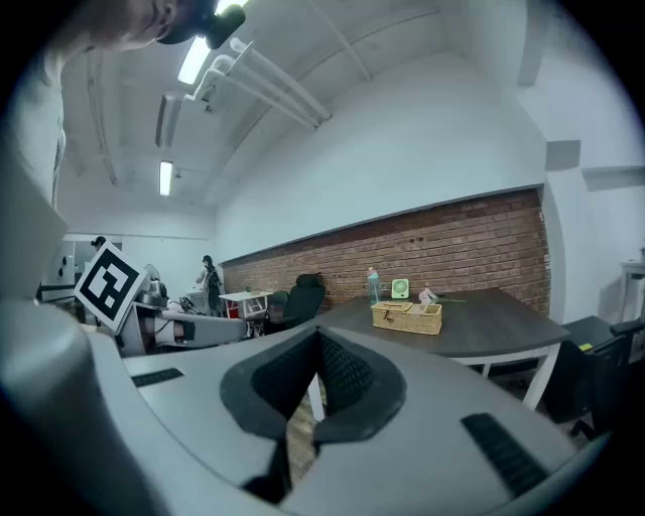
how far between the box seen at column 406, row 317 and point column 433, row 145 Approx. 1.27 m.
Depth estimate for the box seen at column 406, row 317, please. Approx. 0.58 m.
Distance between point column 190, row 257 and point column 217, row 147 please Approx. 2.89 m.
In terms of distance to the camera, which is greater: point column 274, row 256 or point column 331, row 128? Point column 274, row 256.
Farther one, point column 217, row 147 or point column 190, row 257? Point column 190, row 257.
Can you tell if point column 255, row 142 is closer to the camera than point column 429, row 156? No.
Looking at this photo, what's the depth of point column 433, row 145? Approx. 0.88 m.
